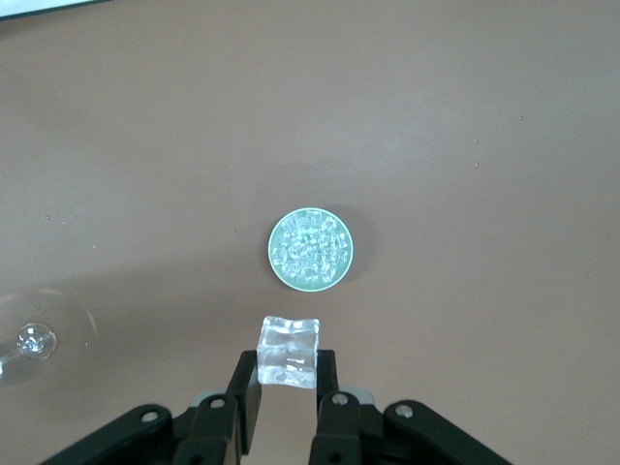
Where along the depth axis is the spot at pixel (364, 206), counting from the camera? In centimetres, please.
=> It's 63.7 cm away.
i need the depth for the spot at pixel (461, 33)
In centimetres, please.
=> It's roughly 60.3 cm from the lens.
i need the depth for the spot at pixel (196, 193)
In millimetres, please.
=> The spot at pixel (196, 193) sits about 641 mm away.
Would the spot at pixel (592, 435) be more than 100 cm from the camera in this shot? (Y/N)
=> N
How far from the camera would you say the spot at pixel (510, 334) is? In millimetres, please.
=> Approximately 656 mm.
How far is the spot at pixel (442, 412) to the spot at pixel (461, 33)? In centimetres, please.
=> Around 65.3 cm.
